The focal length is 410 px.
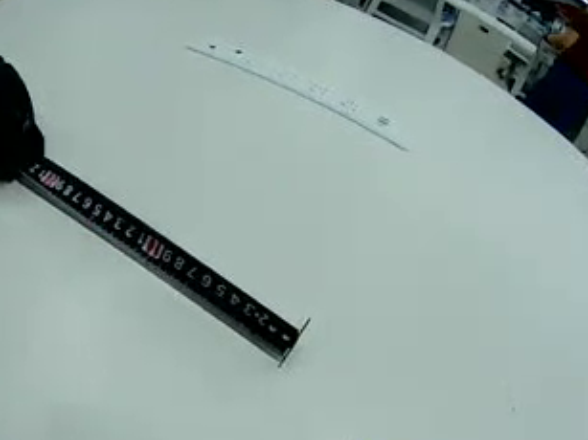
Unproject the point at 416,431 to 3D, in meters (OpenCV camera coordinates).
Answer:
(0.096, 0.143, 0.253)

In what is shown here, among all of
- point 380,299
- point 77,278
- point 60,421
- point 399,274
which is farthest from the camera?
point 399,274

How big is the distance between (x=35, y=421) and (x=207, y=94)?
1.684 ft

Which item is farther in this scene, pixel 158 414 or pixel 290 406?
pixel 290 406

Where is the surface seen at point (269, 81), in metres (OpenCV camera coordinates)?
(-0.033, -0.243, 0.686)

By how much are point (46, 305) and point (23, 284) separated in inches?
1.24

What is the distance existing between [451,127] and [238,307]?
0.633 metres

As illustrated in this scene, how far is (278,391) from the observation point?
0.251 metres

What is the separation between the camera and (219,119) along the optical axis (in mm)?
527

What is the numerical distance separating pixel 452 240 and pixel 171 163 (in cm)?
32.6

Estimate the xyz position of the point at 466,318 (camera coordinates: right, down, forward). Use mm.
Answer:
(168, 85, 353)

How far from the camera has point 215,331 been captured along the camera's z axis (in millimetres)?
274

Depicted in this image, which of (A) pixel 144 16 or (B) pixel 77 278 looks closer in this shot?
(B) pixel 77 278

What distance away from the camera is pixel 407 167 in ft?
1.800

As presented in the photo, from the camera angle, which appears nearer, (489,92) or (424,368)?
(424,368)

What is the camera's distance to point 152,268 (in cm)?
29.7

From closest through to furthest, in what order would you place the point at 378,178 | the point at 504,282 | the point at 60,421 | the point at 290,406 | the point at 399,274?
the point at 60,421, the point at 290,406, the point at 399,274, the point at 504,282, the point at 378,178

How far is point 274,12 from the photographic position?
100.9cm

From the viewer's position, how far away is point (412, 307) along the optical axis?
34.5 cm

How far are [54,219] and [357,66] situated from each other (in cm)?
75.7

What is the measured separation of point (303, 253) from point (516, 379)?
234 mm

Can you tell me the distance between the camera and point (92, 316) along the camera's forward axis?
0.835 ft

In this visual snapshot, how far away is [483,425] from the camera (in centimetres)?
26.9
